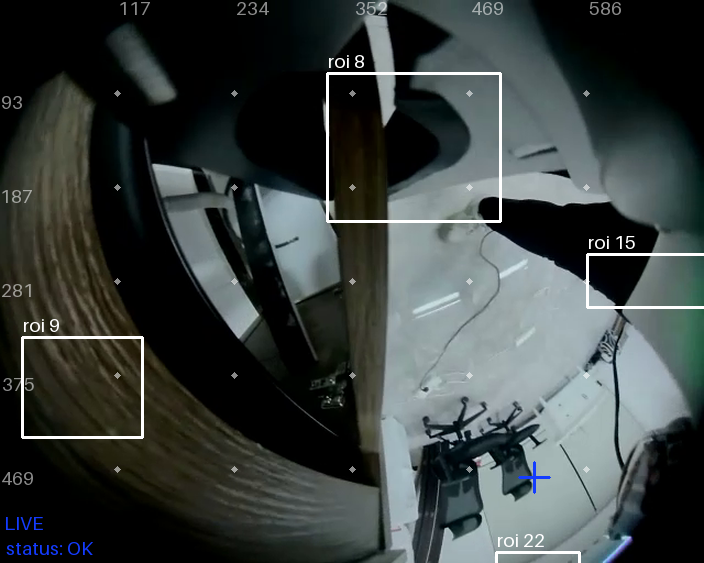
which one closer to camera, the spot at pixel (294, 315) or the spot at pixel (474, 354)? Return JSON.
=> {"estimate": "spot at pixel (294, 315)"}
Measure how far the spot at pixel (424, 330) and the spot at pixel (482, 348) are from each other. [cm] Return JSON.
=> {"estimate_cm": 58.5}
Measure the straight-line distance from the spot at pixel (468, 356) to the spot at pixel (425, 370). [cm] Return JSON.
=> {"estimate_cm": 36.0}
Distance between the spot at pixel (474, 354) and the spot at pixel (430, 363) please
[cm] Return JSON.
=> {"estimate_cm": 38.4}
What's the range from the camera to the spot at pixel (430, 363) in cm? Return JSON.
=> {"estimate_cm": 105.7}
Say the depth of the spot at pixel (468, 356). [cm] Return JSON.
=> {"estimate_cm": 105.3}
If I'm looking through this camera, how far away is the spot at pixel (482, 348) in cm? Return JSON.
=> {"estimate_cm": 102.9}
